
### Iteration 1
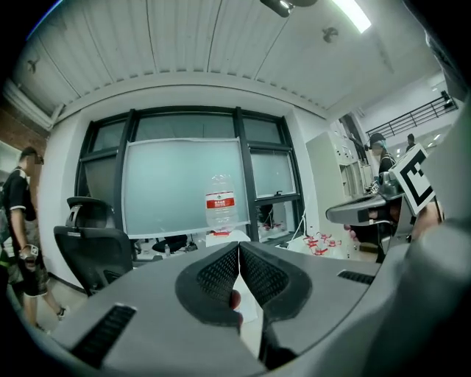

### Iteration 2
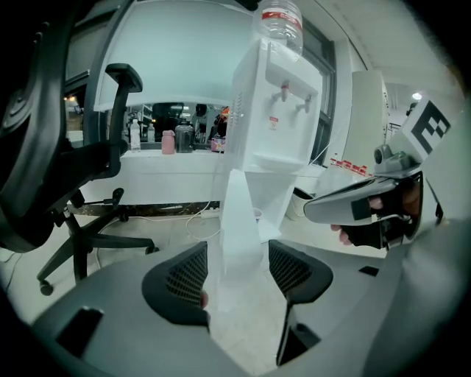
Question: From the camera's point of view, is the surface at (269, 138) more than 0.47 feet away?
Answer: Yep.

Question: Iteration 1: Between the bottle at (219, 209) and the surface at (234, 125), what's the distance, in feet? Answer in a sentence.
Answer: My estimate is 4.7 feet.

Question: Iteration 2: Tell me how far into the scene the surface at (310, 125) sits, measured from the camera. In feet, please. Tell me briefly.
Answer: 1.1 feet.

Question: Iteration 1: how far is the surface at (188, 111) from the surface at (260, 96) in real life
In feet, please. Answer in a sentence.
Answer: It comes to 3.6 feet.

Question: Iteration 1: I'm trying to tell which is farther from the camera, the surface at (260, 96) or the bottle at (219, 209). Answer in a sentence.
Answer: The surface at (260, 96) is further.

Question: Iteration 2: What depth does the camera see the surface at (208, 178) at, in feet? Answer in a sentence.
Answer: The surface at (208, 178) sits about 2.1 feet away.

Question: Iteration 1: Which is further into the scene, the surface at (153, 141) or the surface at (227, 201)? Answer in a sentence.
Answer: The surface at (153, 141) is the farther one.

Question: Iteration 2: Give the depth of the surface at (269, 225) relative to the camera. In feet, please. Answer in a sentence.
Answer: The surface at (269, 225) sits about 1.9 feet away.

